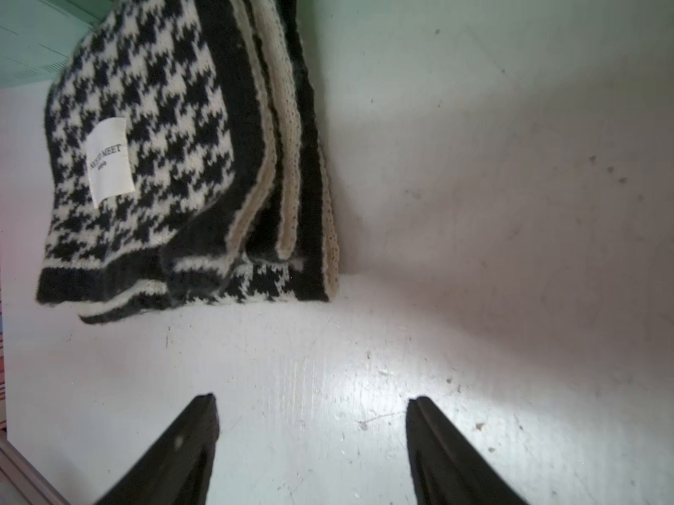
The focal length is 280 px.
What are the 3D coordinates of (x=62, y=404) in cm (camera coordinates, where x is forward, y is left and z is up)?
(29.5, 30.7, -15.9)

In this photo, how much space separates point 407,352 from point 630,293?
0.278 ft

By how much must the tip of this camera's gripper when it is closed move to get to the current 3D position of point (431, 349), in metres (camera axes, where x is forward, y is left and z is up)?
(0.042, -0.050, 0.008)

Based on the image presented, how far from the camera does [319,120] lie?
158 millimetres

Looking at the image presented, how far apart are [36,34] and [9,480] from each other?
55.0 cm

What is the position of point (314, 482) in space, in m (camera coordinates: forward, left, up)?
(0.165, 0.013, -0.125)

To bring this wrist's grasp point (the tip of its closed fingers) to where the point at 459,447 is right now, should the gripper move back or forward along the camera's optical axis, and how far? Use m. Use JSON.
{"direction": "back", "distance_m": 0.023}

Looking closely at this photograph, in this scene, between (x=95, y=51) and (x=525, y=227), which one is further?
(x=95, y=51)

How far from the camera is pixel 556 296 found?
0.388ft

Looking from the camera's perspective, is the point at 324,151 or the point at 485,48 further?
the point at 324,151

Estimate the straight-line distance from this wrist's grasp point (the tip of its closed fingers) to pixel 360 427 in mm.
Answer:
70

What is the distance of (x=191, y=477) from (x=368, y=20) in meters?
0.190

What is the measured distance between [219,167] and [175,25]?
2.69 inches

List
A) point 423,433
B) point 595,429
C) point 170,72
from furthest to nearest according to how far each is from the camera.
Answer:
point 170,72 → point 595,429 → point 423,433

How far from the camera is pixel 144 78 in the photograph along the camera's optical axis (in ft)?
0.479

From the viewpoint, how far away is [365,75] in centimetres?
14.7

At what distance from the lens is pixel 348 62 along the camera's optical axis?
15.0 cm

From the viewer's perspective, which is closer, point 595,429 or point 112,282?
point 595,429

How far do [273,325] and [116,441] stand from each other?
22.0 cm

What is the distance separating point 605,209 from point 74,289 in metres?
0.273

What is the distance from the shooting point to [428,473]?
0.084 metres

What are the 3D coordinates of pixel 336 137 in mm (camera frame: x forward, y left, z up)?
(154, 1, 58)

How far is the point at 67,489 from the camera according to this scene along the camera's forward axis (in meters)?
0.298

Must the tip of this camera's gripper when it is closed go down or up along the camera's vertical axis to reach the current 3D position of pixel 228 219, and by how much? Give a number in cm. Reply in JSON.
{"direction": "up", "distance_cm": 6.3}

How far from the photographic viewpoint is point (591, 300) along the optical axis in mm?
114

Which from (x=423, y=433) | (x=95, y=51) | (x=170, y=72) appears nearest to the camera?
(x=423, y=433)

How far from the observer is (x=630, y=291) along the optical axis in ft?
0.360
